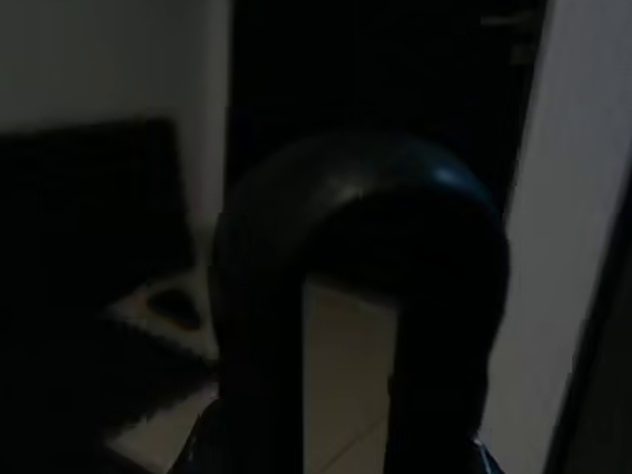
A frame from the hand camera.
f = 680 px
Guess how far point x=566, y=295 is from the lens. Around 103.5 cm.
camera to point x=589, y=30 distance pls 95.5 cm from the camera.
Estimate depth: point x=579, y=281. Around 102.2 cm.
